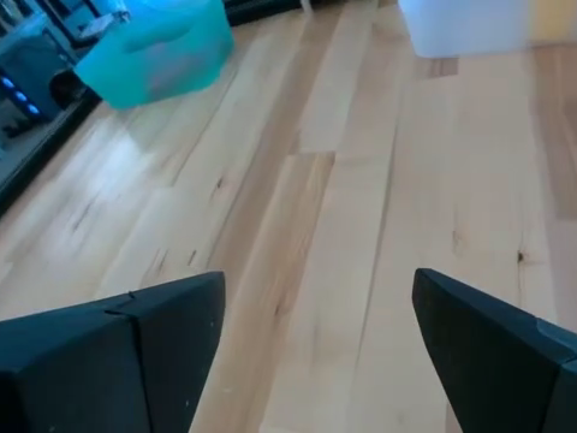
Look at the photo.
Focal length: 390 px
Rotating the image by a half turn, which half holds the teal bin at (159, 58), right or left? right
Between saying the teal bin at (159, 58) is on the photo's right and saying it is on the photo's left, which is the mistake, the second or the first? the first
